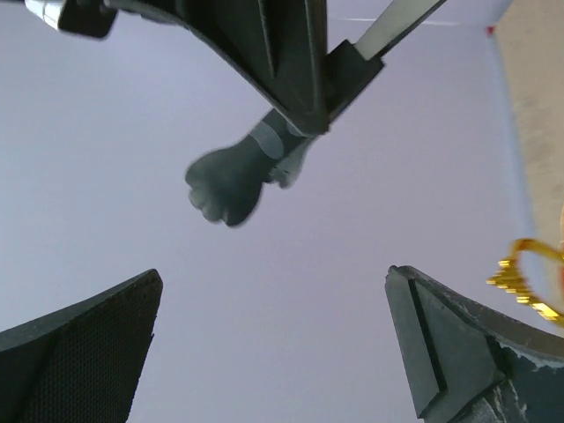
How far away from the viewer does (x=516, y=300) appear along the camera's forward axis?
2.064ft

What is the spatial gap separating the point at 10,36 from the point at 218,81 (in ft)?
1.418

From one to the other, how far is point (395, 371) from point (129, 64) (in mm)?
746

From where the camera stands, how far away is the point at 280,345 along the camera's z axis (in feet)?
2.029

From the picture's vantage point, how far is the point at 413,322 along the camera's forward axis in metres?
0.121

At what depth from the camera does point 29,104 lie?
2.384 feet

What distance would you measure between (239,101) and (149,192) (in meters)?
0.236

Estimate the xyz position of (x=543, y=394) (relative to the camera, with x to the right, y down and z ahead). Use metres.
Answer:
(0.044, 0.031, 0.060)

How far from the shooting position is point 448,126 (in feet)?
2.462

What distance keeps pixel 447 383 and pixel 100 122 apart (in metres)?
0.754

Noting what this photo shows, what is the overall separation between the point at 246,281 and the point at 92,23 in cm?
48.8

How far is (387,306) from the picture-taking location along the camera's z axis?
638mm

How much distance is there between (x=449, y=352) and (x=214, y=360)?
22.47 inches

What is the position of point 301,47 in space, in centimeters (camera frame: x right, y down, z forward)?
(0.9, -7.5, 17.4)

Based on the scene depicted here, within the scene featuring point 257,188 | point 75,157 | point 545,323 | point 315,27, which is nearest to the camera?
point 315,27

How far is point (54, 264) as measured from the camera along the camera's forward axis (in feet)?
2.069

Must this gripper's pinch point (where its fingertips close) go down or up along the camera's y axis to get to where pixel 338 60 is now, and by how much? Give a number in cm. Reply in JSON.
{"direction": "up", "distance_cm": 10.0}

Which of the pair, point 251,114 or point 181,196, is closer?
point 181,196

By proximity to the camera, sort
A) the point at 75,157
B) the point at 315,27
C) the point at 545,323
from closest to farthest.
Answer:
the point at 315,27, the point at 545,323, the point at 75,157

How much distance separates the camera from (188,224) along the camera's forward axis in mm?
654

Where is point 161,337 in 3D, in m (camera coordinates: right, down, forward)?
(-0.191, 0.202, 0.610)

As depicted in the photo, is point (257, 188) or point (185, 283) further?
point (185, 283)

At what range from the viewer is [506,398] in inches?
2.79

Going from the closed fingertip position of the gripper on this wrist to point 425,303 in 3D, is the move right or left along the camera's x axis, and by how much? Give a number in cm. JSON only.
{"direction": "right", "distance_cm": 4.3}

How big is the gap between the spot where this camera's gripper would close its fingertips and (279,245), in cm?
52.9

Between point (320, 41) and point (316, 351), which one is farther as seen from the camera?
point (316, 351)

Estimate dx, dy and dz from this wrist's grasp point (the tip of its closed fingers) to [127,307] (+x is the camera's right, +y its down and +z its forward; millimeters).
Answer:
(-47, 3, -31)
